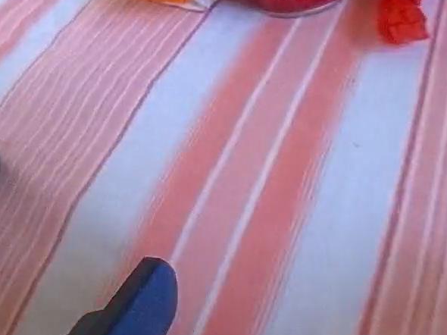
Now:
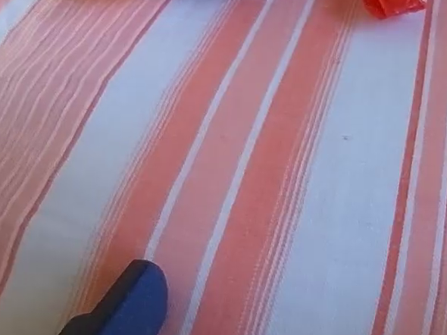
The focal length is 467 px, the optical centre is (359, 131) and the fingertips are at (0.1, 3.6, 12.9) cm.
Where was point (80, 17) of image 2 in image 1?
[126, 26]
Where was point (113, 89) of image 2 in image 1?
[158, 92]
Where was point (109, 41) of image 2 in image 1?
[153, 49]
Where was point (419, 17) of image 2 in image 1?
[424, 45]
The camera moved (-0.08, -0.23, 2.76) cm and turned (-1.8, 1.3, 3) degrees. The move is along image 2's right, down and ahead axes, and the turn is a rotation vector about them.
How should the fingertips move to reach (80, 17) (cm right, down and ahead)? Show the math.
In image 1: (126, 26)
Lens distortion: too large to triangulate
Depth ≈ 17.8 cm
Right of the camera ≈ -12.5 cm
Down from the camera ≈ -5.1 cm
Offset = (right, down, depth) - fingertips = (-12.5, -5.1, 17.8) - (0.1, 3.6, 12.9) = (-12.6, -8.7, 4.9) cm
Is that point where the fingertips would close? no
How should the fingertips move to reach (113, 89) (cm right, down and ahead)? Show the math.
In image 1: (158, 92)
Lens distortion: too large to triangulate
Depth ≈ 15.0 cm
Right of the camera ≈ -8.8 cm
Down from the camera ≈ -1.5 cm
Offset = (right, down, depth) - fingertips = (-8.8, -1.5, 15.0) - (0.1, 3.6, 12.9) = (-8.9, -5.1, 2.1) cm
Is that point where the fingertips would close? no
